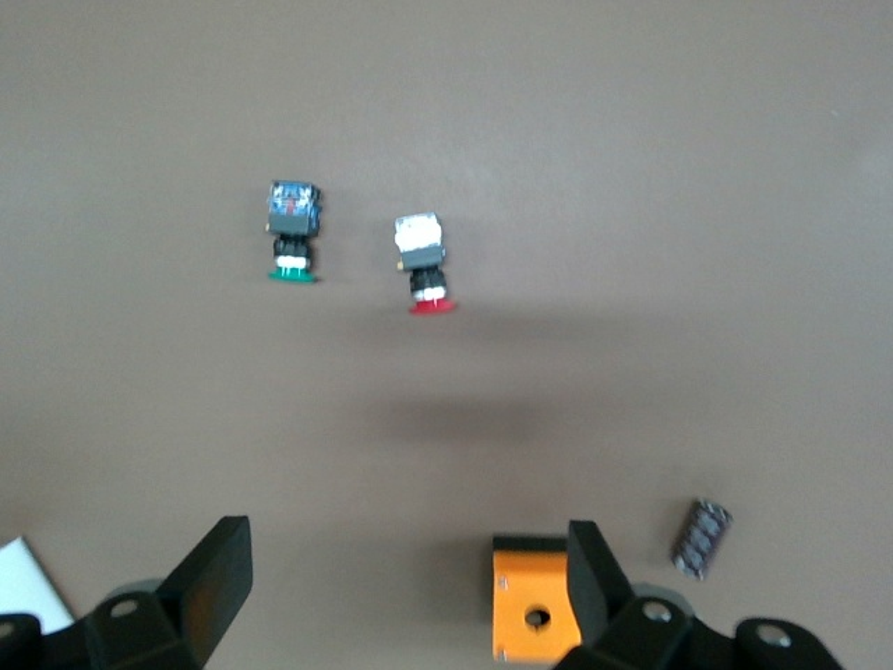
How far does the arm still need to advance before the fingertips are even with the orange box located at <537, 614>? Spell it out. twenty-six centimetres
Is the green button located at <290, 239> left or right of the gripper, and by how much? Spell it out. left: twelve centimetres
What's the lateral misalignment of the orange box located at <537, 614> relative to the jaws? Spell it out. right: nine centimetres
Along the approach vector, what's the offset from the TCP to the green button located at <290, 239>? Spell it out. twenty-nine centimetres
